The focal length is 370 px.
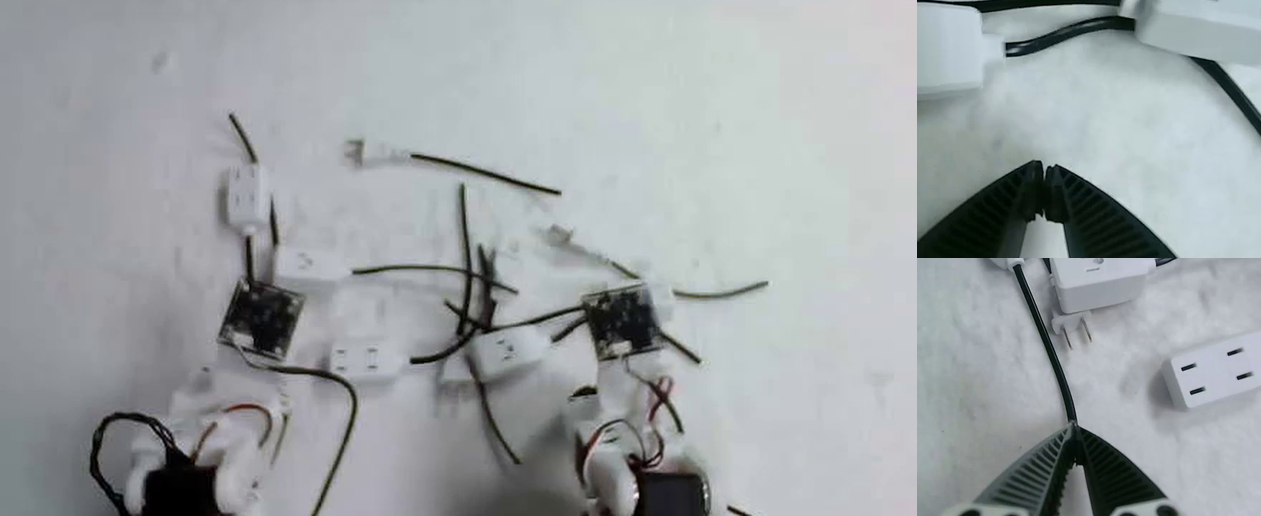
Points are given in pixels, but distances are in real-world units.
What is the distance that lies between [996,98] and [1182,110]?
0.082m

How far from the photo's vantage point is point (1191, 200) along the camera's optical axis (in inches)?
6.62

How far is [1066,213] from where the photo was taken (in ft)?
0.355

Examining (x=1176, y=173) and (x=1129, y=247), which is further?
(x=1176, y=173)

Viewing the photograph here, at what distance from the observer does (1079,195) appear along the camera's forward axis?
0.368ft

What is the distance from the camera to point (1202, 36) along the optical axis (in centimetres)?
15.8

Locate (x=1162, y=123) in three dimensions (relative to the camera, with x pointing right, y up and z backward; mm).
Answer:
(32, 2, -167)

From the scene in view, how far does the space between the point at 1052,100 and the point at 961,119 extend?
38 millimetres

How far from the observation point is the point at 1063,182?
119 millimetres

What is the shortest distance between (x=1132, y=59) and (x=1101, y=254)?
99mm

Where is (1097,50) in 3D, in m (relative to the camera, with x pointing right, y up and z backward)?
(0.004, 0.034, -0.163)

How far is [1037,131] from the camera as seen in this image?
156mm

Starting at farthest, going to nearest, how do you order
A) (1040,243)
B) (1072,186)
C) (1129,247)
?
(1040,243) → (1072,186) → (1129,247)

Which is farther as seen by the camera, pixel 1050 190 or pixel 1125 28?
pixel 1125 28

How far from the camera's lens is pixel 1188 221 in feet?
0.549

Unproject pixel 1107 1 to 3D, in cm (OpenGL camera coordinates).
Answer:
(0.8, 5.4, -15.6)

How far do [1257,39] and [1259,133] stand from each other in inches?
1.67

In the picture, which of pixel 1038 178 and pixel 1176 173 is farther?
pixel 1176 173

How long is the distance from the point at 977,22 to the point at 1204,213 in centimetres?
12.5

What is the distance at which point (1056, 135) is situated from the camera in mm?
157

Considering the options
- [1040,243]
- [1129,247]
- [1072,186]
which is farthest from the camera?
[1040,243]

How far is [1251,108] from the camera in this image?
0.171 m

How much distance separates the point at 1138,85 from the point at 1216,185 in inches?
2.23
